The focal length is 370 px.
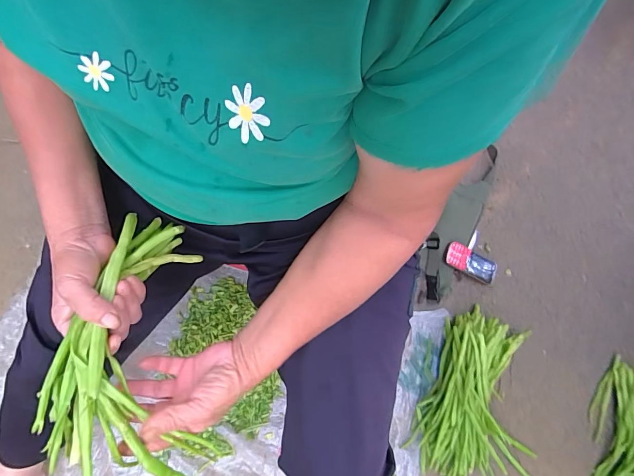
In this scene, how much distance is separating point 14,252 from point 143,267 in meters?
0.670

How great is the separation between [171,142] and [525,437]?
795 millimetres

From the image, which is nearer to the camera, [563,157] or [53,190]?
[53,190]

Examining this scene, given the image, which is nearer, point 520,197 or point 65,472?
point 65,472

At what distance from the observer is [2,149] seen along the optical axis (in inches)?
35.06

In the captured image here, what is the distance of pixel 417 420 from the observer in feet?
2.330

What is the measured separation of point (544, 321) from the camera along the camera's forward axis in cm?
76.3

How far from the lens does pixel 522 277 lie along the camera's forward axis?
31.40 inches

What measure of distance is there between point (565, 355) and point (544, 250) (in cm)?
22.0

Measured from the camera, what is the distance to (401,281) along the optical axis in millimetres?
412

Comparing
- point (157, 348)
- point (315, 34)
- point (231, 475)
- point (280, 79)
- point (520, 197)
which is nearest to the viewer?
point (315, 34)

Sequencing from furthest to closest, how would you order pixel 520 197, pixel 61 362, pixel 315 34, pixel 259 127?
pixel 520 197 > pixel 61 362 > pixel 259 127 > pixel 315 34

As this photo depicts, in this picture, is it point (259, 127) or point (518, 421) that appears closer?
point (259, 127)

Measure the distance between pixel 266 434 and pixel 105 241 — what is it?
53.8 cm

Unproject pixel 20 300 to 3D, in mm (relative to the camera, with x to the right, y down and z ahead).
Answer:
(-614, 130, 753)

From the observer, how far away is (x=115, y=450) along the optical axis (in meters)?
0.340

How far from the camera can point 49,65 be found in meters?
0.251

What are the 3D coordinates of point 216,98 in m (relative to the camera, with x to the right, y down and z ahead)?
(-0.063, -0.087, 0.234)

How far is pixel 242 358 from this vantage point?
1.188 ft

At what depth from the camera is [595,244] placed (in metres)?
0.815

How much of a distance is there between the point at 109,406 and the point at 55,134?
0.256 meters

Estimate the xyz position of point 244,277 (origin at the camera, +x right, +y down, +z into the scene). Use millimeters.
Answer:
(-161, 88, 810)

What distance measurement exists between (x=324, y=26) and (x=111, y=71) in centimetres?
15.3
